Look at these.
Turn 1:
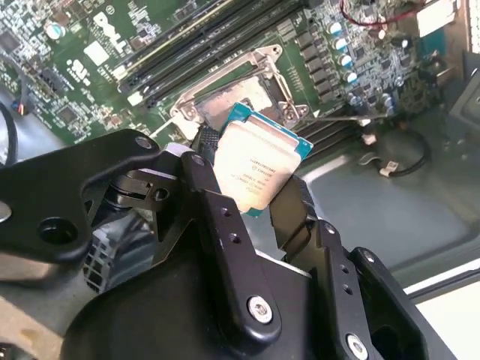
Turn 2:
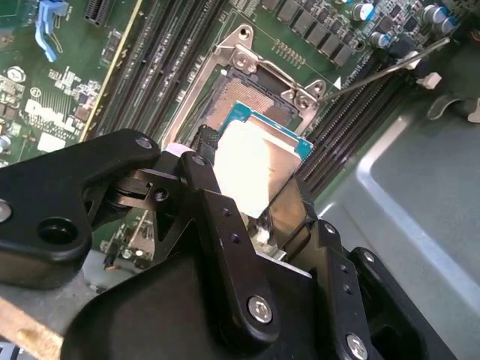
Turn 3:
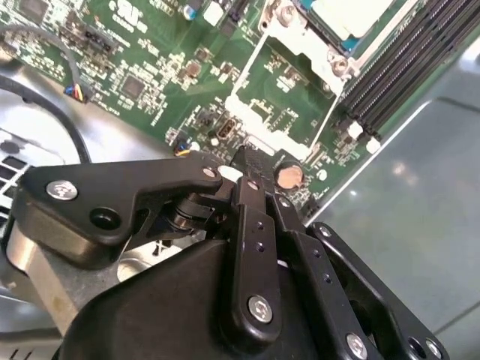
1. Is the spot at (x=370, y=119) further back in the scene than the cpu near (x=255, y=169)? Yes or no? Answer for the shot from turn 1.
Yes
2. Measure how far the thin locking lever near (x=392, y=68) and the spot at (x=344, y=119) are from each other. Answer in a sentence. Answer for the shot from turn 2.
Taking depth into account, the thin locking lever near (x=392, y=68) and the spot at (x=344, y=119) are 53 mm apart.
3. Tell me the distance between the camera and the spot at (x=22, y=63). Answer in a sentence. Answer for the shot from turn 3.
The spot at (x=22, y=63) lies at roughly 172 mm from the camera.
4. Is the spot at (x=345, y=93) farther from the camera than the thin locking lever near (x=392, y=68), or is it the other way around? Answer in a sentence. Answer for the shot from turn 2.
Of the spot at (x=345, y=93) and the thin locking lever near (x=392, y=68), the more remote from the camera is the spot at (x=345, y=93).
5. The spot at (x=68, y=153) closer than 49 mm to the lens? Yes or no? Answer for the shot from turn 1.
No
